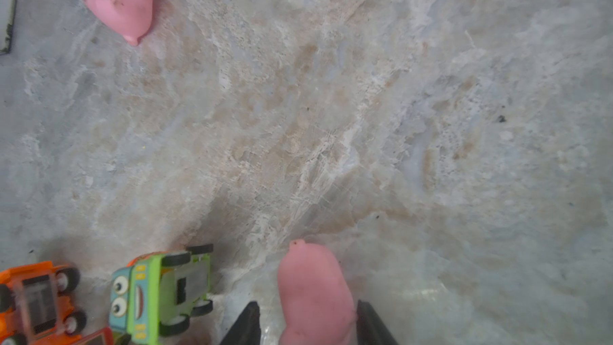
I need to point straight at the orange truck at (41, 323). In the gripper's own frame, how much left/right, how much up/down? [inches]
It's 5.2 in left and 0.9 in down.

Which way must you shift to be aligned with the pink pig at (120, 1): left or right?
Hmm, left.

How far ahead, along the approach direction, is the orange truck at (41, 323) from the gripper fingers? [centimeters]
I'd say 1.2 cm.

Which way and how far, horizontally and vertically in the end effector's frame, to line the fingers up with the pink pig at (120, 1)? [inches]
It's 4.0 in left and 4.6 in up in the gripper's frame.

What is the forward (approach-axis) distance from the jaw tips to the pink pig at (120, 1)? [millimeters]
About 97 mm, forward only.

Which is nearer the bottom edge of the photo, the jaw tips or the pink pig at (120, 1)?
The jaw tips are closer to the bottom edge than the pink pig at (120, 1).

